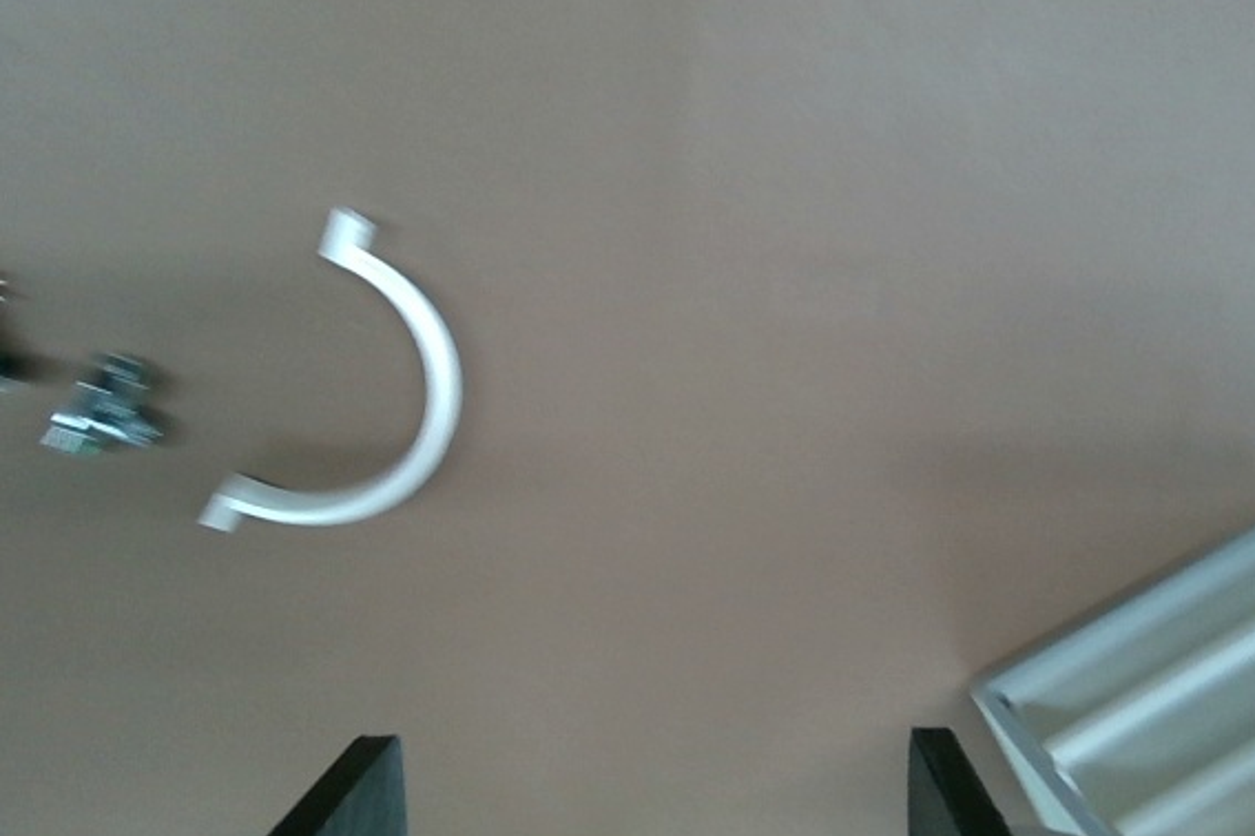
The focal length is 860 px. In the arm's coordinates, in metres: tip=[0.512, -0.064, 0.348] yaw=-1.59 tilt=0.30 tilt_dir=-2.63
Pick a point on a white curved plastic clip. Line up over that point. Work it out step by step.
White curved plastic clip: pixel (346, 242)
Where the gripper would land: (601, 328)
Error right in the picture ≈ -0.133 m
Error up in the picture ≈ 0.056 m
Picture right, in the arm's axes = (cos(yaw), sin(yaw)) = (cos(-1.59), sin(-1.59)) = (-0.019, -1.000)
Picture up, in the arm's axes = (-sin(yaw), cos(yaw)) = (1.000, -0.019)
Move = error right × picture right + error up × picture up = -0.133 × (-0.019, -1.000) + 0.056 × (1.000, -0.019) = (0.059, 0.132) m
Target = tip + move = (0.512, -0.064) + (0.059, 0.132) = (0.571, 0.068) m
Length of the move = √(0.059² + 0.132²) = 0.145 m
Lined up already (within 0.02 m)? 0.145 ≥ 0.02, so no
